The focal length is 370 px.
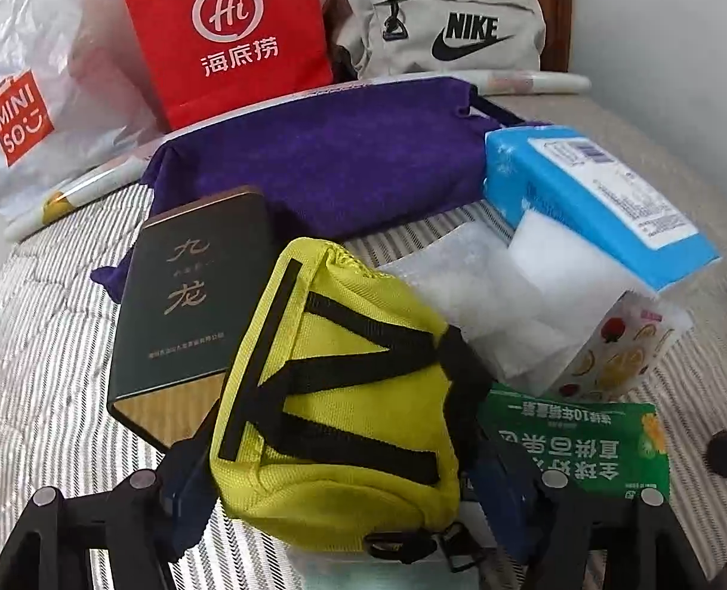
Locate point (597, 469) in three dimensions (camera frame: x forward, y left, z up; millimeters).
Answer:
(111, -93, -67)

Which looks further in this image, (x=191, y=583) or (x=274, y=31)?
(x=274, y=31)

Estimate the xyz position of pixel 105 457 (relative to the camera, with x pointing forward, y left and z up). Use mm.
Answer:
(150, 142, -89)

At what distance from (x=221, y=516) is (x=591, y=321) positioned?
175mm

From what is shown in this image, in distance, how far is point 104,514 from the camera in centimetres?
5.7

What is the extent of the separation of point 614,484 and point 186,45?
1.760 ft

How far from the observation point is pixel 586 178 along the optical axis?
0.18 m

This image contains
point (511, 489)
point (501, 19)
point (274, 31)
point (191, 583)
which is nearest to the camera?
point (511, 489)

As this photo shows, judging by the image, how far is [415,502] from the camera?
84 millimetres

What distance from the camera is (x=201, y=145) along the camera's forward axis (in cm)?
33.7

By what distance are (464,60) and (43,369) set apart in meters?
0.58

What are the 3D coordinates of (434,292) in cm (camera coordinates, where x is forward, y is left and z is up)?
(16.6, -3.2, 0.1)

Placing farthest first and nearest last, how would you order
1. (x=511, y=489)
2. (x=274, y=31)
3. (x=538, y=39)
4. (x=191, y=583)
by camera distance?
1. (x=538, y=39)
2. (x=274, y=31)
3. (x=191, y=583)
4. (x=511, y=489)

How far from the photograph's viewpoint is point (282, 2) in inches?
13.02

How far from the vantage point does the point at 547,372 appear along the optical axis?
0.430ft

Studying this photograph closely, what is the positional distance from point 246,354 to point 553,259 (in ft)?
0.47

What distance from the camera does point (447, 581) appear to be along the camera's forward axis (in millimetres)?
101

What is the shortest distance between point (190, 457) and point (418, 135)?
13.42 inches

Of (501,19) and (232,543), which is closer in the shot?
(232,543)

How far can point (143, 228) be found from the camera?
0.583 feet

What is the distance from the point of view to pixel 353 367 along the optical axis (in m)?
0.11

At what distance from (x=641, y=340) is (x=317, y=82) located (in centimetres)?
46.7

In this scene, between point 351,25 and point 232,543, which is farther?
point 351,25
